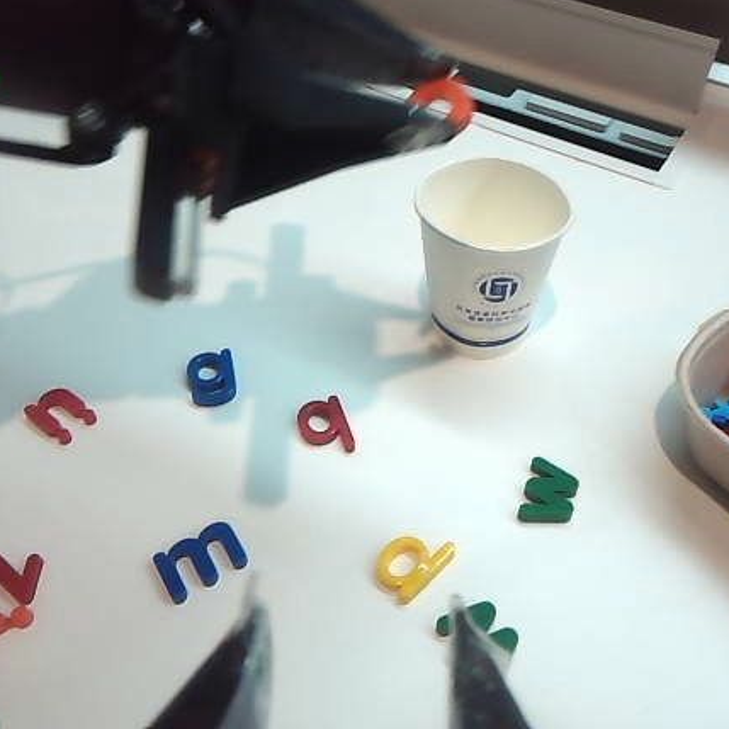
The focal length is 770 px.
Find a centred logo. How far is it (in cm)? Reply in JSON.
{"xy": [495, 288], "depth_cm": 36.5}
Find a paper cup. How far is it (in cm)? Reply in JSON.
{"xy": [495, 214], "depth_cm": 40.4}
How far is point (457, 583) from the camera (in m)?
0.32
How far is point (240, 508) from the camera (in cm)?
34.4
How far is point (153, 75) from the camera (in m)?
0.21
